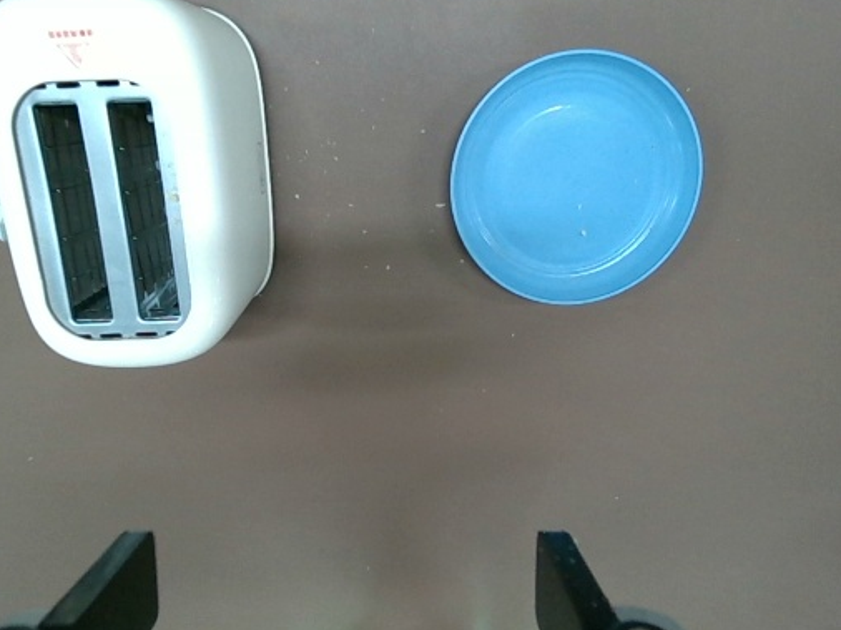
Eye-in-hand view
The blue plate is roughly 195 millimetres across.
